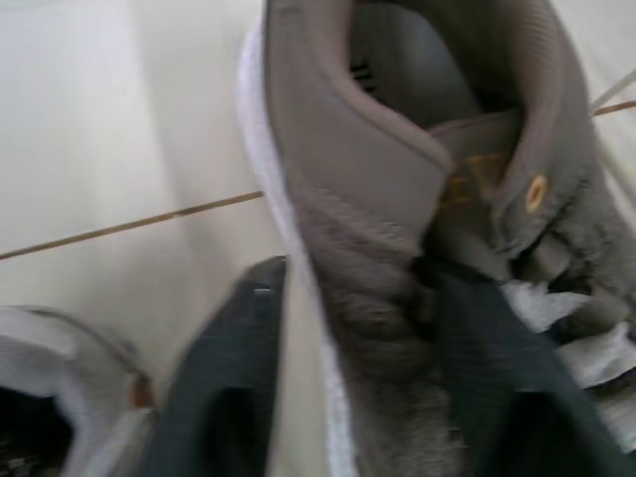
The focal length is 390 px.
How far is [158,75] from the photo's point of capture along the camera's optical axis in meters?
0.167

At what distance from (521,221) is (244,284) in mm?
57

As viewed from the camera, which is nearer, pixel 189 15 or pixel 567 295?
pixel 567 295

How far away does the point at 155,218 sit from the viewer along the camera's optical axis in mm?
150

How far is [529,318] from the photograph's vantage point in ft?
0.274

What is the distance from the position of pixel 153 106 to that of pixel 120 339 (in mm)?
94

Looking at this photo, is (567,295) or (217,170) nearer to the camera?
(567,295)

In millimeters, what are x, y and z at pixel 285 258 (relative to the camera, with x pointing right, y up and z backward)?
(-8, -6, -92)

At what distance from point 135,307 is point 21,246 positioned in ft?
0.159

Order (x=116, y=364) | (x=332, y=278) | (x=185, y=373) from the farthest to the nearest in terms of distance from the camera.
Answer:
(x=116, y=364) → (x=332, y=278) → (x=185, y=373)

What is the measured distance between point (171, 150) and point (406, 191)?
114mm

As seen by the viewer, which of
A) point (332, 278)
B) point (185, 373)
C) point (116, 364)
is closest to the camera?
point (185, 373)

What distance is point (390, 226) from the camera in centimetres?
7.8

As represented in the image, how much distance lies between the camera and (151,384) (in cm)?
12.9

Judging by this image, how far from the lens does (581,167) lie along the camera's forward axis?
81mm

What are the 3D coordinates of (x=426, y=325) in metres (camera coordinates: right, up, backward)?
(0.023, -0.019, -0.084)

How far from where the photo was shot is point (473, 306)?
72mm

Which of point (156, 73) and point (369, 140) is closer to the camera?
point (369, 140)

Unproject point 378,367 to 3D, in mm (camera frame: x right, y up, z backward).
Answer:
(13, -29, -86)

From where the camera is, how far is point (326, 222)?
8.4 centimetres

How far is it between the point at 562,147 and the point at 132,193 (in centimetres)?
14.2

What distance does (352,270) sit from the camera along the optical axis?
8.3 cm
